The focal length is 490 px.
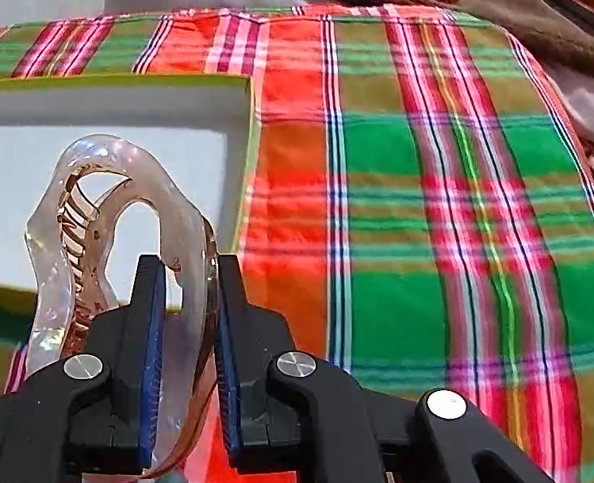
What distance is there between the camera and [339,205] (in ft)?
0.847

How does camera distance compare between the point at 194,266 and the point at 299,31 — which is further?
the point at 299,31

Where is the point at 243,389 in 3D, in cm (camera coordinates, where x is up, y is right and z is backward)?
(-2.4, -0.8, -7.7)

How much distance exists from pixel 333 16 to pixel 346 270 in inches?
9.43

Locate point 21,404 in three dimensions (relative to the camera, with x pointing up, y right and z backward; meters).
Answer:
(-0.026, -0.039, -0.062)

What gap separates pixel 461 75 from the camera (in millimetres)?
333

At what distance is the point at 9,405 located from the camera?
0.210 feet

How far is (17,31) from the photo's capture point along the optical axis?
358 mm

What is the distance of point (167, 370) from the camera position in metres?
0.104

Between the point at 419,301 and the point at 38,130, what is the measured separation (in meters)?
0.259

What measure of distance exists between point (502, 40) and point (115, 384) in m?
0.397

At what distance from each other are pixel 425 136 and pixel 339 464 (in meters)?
0.258

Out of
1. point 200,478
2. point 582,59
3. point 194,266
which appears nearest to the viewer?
point 194,266

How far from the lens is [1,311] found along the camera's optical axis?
20.6 centimetres

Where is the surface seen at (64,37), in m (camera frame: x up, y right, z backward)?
(0.171, -0.194, -0.352)

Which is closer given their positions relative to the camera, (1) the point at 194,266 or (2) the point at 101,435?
(2) the point at 101,435

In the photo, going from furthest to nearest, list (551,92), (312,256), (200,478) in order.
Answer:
1. (551,92)
2. (312,256)
3. (200,478)

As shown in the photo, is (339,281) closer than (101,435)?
No

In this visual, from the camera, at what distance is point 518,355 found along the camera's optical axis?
0.208 metres

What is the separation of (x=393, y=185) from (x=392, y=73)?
4.32 inches

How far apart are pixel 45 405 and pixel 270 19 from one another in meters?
0.371

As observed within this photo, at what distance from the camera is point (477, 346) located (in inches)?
8.28

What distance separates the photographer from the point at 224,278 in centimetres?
10.5
